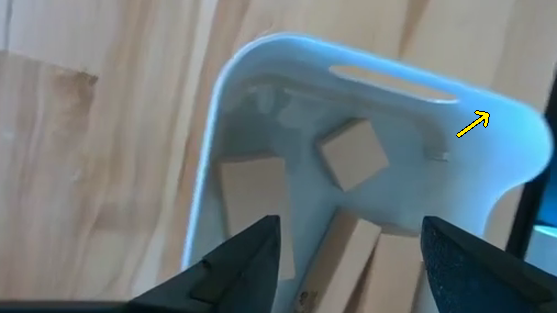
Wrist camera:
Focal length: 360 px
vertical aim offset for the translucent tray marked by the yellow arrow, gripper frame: 0.027m up.
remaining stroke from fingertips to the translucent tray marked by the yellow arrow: 0.056m.
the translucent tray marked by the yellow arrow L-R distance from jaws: 0.060m right.
